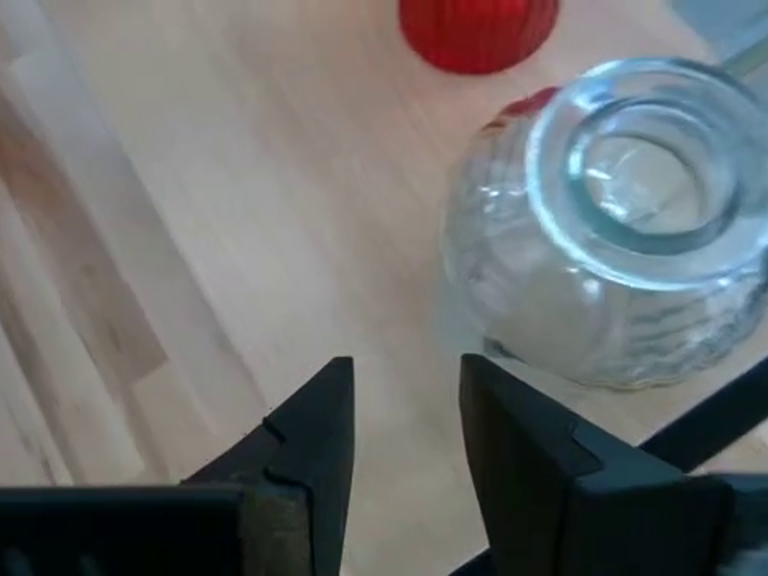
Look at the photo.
Lining my fingers up with the ribbed red vase at (474, 37) takes a sideways move of 27 mm right.
In the camera picture, the vertical way to aim at the ribbed red vase at (474, 37) is up.
In the gripper's forward direction, the gap from the tips to the ribbed red vase at (474, 37) measures 95 mm.
